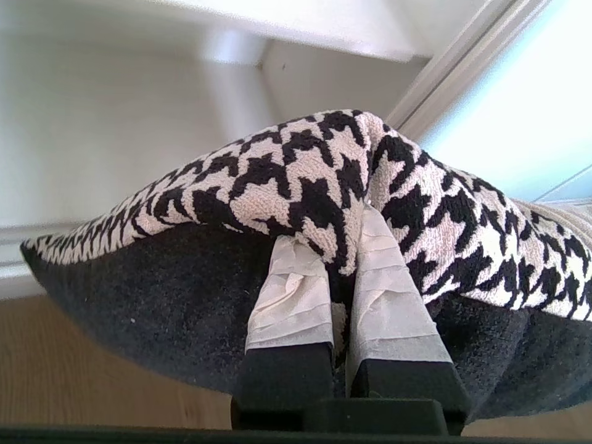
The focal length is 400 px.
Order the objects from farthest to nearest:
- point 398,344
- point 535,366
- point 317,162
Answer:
point 535,366 > point 317,162 > point 398,344

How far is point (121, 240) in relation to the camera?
0.16 metres

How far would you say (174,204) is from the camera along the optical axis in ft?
0.46

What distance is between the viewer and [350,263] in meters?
0.11

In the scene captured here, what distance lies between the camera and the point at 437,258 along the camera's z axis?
5.34 inches

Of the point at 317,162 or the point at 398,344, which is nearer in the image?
the point at 398,344

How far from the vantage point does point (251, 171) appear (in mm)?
130

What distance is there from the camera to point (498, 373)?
0.16 metres

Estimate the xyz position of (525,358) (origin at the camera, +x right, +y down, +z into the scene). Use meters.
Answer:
(0.104, 0.062, 0.182)

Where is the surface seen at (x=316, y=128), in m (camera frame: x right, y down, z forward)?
(0.007, -0.031, 0.136)

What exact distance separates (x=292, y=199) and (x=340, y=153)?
0.075 ft

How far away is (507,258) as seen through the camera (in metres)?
0.15

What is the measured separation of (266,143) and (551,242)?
0.13 meters

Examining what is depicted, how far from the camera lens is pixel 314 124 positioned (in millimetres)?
138

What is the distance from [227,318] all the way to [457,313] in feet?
0.28

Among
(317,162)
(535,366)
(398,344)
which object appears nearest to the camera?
(398,344)

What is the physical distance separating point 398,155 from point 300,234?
0.152 ft

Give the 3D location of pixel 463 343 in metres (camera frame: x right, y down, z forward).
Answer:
(0.065, 0.047, 0.155)

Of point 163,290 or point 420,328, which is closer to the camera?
point 420,328

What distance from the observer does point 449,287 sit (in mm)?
143

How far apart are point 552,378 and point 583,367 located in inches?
0.83

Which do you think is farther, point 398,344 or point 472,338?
point 472,338
